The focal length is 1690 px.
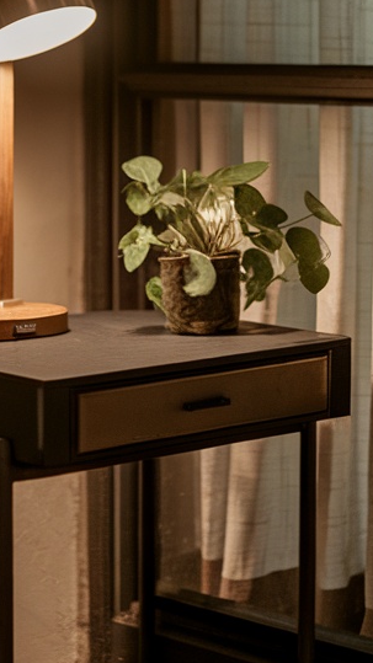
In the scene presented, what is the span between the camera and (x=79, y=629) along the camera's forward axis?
3.14m

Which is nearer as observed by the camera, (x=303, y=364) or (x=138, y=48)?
(x=303, y=364)

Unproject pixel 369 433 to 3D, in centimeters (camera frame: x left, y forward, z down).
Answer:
(-30, 277, 16)

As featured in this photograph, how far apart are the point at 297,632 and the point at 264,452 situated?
12.4 inches

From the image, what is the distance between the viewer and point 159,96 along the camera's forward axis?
9.80 ft

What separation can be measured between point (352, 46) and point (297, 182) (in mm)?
251

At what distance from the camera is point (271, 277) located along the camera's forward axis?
2.54 metres

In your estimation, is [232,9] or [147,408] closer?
[147,408]

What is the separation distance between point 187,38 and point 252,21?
155 mm

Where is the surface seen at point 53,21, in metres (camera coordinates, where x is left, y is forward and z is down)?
(0.21, 2.57, -0.48)

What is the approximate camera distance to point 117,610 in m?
3.13

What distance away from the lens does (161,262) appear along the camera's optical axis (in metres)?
2.57

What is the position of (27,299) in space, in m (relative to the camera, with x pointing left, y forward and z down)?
(0.29, 3.04, -0.06)

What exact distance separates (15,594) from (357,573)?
0.63 meters

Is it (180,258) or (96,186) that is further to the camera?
(96,186)

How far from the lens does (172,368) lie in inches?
91.2

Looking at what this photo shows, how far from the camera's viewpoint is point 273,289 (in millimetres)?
2898

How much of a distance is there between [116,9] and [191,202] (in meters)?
0.60

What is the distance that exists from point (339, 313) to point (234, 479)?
36cm

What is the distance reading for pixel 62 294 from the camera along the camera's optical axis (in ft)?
10.2

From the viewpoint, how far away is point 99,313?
2821mm
